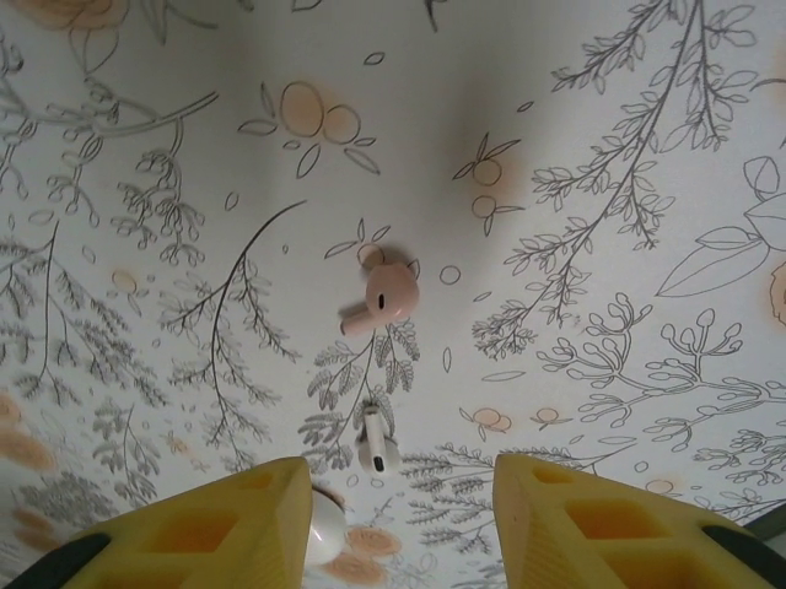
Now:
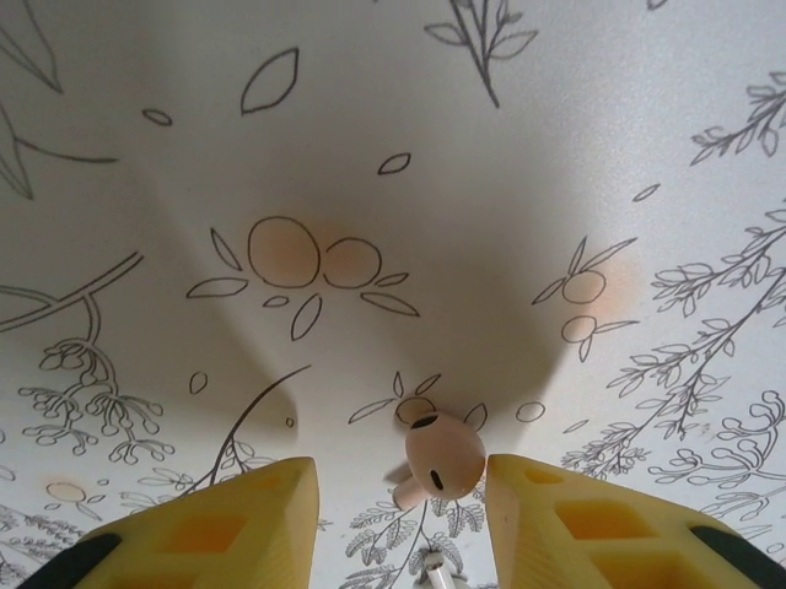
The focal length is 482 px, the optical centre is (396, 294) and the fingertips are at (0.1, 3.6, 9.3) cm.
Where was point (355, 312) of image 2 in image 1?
[339, 163]
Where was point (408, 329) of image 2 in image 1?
[371, 184]
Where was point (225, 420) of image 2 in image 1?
[242, 238]
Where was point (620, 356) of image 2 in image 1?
[513, 237]
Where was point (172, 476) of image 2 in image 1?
[198, 283]
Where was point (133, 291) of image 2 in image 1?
[206, 120]
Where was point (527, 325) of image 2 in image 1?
[449, 196]
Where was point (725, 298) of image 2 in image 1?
[582, 201]
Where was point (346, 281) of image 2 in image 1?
[337, 137]
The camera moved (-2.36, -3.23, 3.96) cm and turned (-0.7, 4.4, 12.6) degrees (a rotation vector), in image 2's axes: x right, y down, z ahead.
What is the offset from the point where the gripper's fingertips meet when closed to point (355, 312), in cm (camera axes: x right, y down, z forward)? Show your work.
In image 1: (339, 163)
Lens distortion: small
With the camera's turn undone = (339, 163) rotated by (0.7, -4.4, -12.6) degrees = (273, 175)
Parallax in y = 175 - 312 = -137 px
Pixels from centre = 175 - 294 = -119 px
Depth = (focal length · move down - pixels from centre · move ahead) / parallax = (482 · (-3.23) - (-119) · 3.96) / (-137) = (-1556.86 - (-471.24)) / (-137) = -1085.62 / (-137) = 7.9 cm
Right of the camera = (x - centre x) · depth / focal length = (355 - 396) · 7.9 / 482 = -0.7 cm
Down from the camera = (y - centre y) · depth / focal length = (312 - 294) · 7.9 / 482 = 0.3 cm
From the fingertips = (right, down, depth) - fingertips = (-0.7, 0.3, 7.9) - (0.1, 3.6, 9.3) = (-0.8, -3.3, -1.4) cm
Would the fingertips close on that exact spot? no
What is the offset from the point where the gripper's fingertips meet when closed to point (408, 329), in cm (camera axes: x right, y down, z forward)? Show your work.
In image 1: (371, 184)
Lens distortion: small
With the camera's turn undone = (371, 184) rotated by (0.7, -4.4, -12.6) degrees = (309, 189)
Parallax in y = 189 - 329 = -140 px
Pixels from centre = 189 - 294 = -105 px
Depth = (focal length · move down - pixels from centre · move ahead) / parallax = (482 · (-3.23) - (-105) · 3.96) / (-140) = (-1556.86 - (-415.8)) / (-140) = -1141.06 / (-140) = 8.2 cm
Right of the camera = (x - centre x) · depth / focal length = (408 - 396) · 8.2 / 482 = 0.2 cm
Down from the camera = (y - centre y) · depth / focal length = (329 - 294) · 8.2 / 482 = 0.6 cm
From the fingertips = (right, down, depth) - fingertips = (0.2, 0.6, 8.2) - (0.1, 3.6, 9.3) = (0.1, -3.0, -1.1) cm
Would the fingertips close on that exact spot? no
